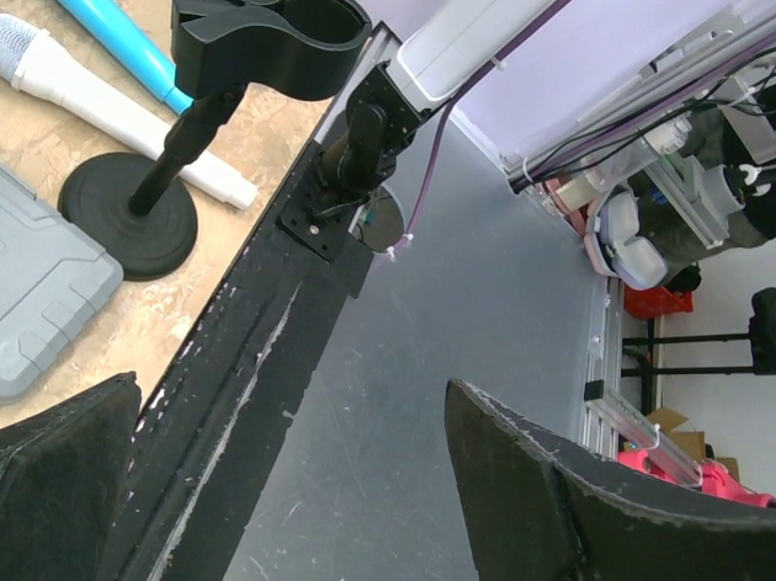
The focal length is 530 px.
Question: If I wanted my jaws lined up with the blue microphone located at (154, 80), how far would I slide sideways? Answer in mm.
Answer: 137 millimeters left to line up with the blue microphone located at (154, 80).

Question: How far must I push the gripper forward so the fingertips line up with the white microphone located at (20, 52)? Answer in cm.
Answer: About 30.4 centimeters, forward only.

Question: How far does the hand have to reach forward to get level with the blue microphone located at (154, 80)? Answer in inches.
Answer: Around 14.6 inches to go.

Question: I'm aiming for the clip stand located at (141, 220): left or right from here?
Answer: Should be left.

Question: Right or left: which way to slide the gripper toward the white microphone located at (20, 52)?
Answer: Hmm, left.

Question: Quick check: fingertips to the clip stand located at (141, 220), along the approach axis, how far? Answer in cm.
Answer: Around 24.5 centimeters forward.

